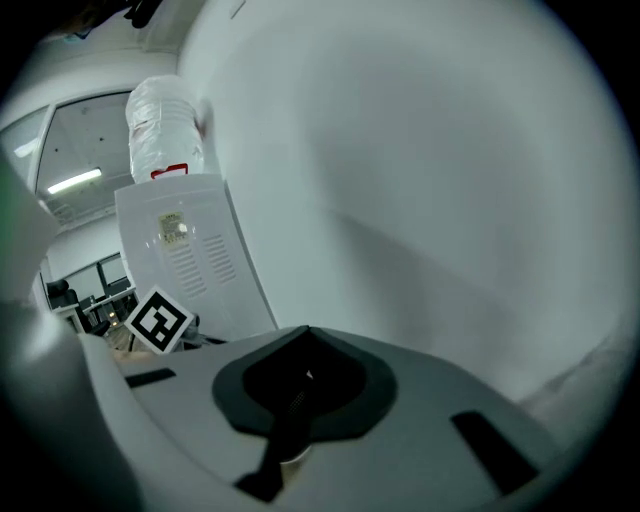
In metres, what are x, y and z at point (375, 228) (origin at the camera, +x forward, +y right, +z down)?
(0.164, 0.066, -0.030)

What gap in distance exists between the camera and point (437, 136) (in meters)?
0.095

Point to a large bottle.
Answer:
(166,125)

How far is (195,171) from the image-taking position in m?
0.324

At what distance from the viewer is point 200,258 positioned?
299mm

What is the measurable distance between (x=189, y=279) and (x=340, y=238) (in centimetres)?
33.6

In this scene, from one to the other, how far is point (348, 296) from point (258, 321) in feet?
0.989

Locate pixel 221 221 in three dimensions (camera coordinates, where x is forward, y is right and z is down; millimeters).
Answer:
(340, -242, -83)

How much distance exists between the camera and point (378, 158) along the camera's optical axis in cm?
13.6

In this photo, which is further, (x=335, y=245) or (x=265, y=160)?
(x=265, y=160)

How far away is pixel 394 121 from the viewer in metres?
0.112

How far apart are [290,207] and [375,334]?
0.794 feet

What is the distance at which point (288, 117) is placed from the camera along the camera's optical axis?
17.8 cm

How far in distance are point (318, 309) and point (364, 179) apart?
0.229m

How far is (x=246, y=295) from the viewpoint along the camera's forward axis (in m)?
0.375

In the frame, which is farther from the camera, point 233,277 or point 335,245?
point 233,277

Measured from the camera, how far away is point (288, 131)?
7.38 inches

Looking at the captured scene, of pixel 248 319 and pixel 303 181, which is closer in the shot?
pixel 303 181
